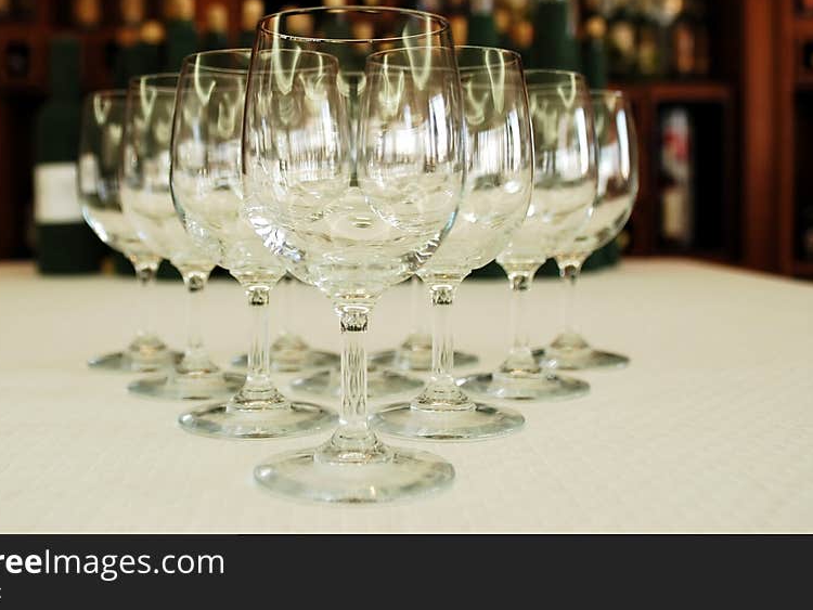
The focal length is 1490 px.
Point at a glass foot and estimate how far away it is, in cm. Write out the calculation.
Pixel: (353, 475)
Edge pixels: (254, 475), (453, 475)
Size in the image = 453 - 254 = 199 px
Real size ~ 7.8 cm
Distance from the camera = focal length * real size / size in the image = 1490 * 7.8 / 199 = 58.4 cm
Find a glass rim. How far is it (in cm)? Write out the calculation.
Pixel: (352, 9)
Edge pixels: (257, 24), (448, 22)
Size in the image = sqrt((448 - 257)**2 + (24 - 22)**2) = 191 px
Real size ~ 7.6 cm
Distance from the camera = focal length * real size / size in the image = 1490 * 7.6 / 191 = 59.3 cm
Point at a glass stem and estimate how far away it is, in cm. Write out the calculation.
Pixel: (353, 381)
Edge pixels: (352, 305), (353, 452)
Size in the image = sqrt((353 - 352)**2 + (452 - 305)**2) = 147 px
Real size ~ 6.0 cm
Distance from the camera = focal length * real size / size in the image = 1490 * 6.0 / 147 = 60.8 cm
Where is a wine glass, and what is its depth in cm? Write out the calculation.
Pixel: (351, 206)
Edge pixels: (351, 7), (351, 501)
Size in the image = 501 - 7 = 494 px
Real size ~ 19.2 cm
Distance from the camera = focal length * real size / size in the image = 1490 * 19.2 / 494 = 57.9 cm
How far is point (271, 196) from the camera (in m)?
0.577
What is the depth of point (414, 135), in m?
0.580
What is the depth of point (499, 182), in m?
0.654
